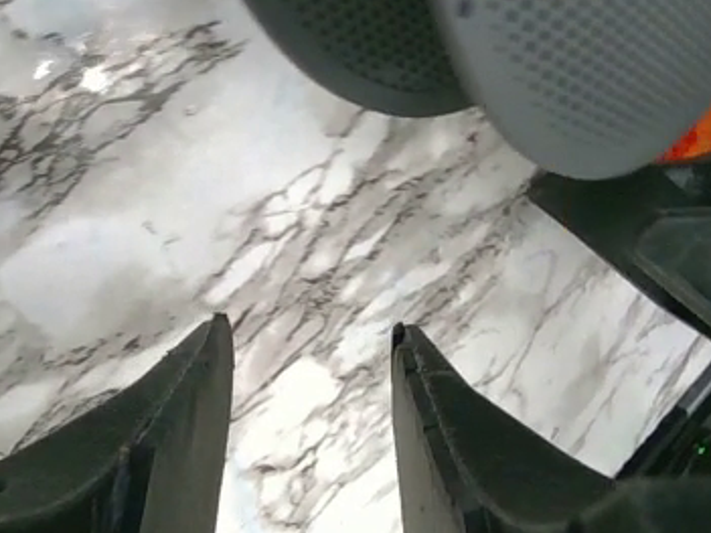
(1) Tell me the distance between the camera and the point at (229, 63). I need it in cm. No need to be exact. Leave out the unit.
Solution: 19
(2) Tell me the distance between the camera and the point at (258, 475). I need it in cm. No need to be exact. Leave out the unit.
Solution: 25
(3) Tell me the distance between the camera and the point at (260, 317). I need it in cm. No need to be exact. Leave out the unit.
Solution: 23
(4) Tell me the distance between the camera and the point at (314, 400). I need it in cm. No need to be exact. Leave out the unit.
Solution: 26
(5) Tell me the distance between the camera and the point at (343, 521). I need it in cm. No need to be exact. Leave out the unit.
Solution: 30
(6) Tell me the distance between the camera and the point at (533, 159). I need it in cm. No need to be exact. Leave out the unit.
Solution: 17
